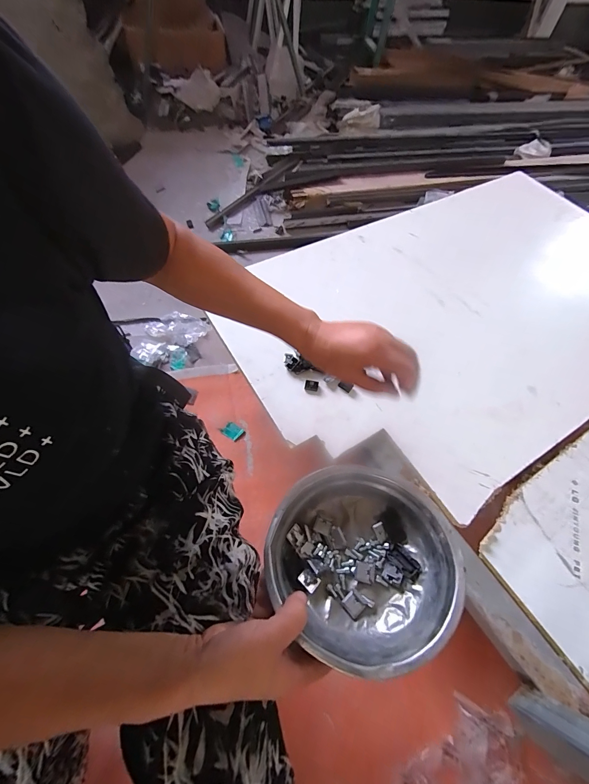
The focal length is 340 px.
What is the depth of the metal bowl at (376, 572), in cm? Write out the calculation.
Edges: (363, 466), (363, 678)
Real size ≈ 21.5 cm
Apparent size = 678 - 466 = 212 px
Distance from the camera = focal length * real size / apparent size = 340 * 21.5 / 212 = 34.5 cm
